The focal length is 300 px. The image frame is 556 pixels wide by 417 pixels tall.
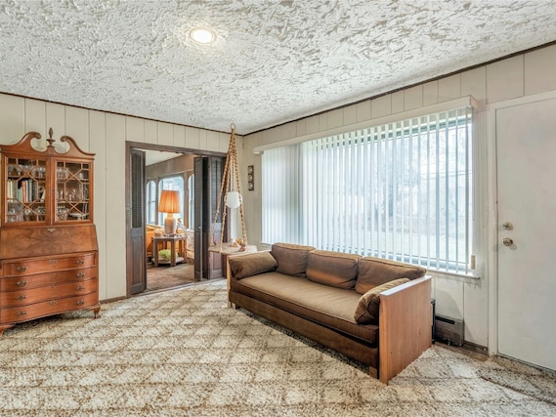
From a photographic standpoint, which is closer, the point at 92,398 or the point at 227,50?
the point at 92,398

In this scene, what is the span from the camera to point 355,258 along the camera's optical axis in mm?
3222

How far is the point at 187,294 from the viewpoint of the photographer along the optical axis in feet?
14.4

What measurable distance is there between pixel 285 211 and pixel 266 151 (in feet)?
3.58

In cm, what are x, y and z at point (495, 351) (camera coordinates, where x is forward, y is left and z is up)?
(267, -187, -123)

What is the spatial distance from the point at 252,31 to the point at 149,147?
2.81 m

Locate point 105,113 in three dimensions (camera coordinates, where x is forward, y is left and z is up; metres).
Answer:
(3.97, 2.33, 1.27)

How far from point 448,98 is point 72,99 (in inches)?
161

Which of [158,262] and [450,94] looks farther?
[158,262]

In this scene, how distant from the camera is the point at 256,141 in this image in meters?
5.29

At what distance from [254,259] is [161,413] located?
2.06 meters

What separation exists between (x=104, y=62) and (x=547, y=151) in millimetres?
3745

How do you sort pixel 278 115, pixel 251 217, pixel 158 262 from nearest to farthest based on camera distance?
1. pixel 278 115
2. pixel 251 217
3. pixel 158 262

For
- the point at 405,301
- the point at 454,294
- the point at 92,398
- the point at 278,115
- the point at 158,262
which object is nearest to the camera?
the point at 92,398

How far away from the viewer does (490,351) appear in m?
2.69

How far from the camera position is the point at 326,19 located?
2.04 metres

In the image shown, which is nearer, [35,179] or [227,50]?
[227,50]

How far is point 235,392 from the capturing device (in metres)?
2.11

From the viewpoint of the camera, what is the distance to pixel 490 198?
8.90 ft

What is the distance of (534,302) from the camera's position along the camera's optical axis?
8.17 ft

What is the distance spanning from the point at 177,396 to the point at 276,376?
723 mm

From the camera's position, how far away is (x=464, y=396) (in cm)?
211

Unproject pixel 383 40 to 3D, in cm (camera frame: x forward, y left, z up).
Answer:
(234, -80, 129)
